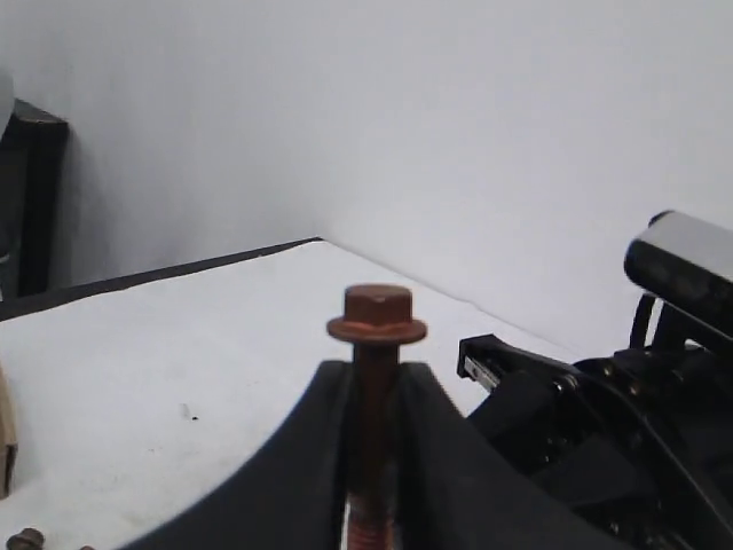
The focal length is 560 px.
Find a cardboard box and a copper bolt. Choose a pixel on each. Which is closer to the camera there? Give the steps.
Cardboard box: at (8, 441), depth ~ 35.4 cm
Copper bolt: at (378, 323), depth ~ 11.5 cm
Compare the depths: 11.5 < 35.4
Closer: copper bolt
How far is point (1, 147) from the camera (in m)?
1.340
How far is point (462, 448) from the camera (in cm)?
8.2
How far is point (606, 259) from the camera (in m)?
0.726
